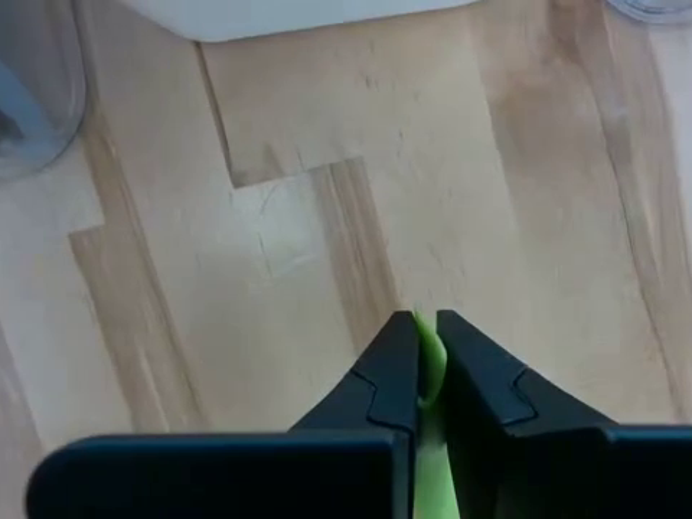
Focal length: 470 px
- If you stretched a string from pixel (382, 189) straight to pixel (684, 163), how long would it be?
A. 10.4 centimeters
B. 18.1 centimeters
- A. 10.4 centimeters
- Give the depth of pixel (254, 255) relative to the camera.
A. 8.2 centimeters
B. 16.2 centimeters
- B. 16.2 centimeters
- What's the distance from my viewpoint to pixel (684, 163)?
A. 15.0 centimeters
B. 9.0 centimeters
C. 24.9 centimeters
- A. 15.0 centimeters
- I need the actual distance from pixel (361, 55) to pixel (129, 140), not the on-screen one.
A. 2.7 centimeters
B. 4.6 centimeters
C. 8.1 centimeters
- C. 8.1 centimeters
